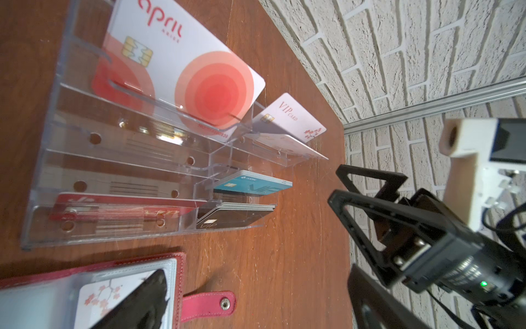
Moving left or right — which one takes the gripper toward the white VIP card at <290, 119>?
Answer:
right
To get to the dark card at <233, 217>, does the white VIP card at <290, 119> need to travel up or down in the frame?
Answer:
down
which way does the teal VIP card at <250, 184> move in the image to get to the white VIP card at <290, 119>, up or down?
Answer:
up
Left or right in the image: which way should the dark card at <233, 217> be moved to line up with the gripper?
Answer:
right
